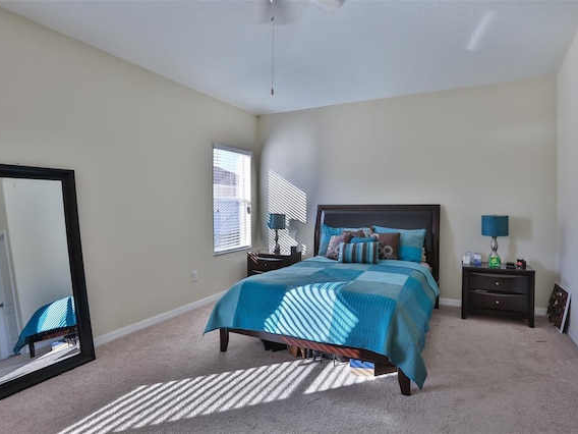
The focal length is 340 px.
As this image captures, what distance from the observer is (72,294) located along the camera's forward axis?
2881 millimetres

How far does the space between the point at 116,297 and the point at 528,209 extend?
4.43 metres

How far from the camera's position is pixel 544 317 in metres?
3.65

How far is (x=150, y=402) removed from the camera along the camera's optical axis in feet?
7.30

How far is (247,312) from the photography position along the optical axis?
9.03 ft

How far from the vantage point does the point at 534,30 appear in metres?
2.71

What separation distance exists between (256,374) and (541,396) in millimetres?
1906

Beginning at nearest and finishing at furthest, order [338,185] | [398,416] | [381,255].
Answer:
[398,416] < [381,255] < [338,185]

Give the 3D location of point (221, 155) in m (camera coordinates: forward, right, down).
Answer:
(4.72, -0.92, -0.84)

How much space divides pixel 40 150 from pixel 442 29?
334 centimetres

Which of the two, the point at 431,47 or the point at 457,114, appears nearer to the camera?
the point at 431,47

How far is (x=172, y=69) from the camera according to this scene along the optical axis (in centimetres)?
360

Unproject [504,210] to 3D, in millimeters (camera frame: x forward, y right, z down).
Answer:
(3860, 2481, -76)

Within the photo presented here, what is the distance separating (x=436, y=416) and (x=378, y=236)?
86.7 inches

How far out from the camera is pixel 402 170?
4402mm

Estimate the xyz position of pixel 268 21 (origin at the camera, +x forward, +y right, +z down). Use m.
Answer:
(2.60, -0.15, -1.47)

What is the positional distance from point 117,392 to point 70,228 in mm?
1382

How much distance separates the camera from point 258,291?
275 centimetres

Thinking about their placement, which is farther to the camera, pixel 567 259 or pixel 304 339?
pixel 567 259

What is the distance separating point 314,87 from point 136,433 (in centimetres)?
364

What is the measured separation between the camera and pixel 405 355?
2146 mm

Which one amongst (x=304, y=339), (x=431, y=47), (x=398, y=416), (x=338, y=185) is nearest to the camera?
(x=398, y=416)

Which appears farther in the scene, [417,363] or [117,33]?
[117,33]
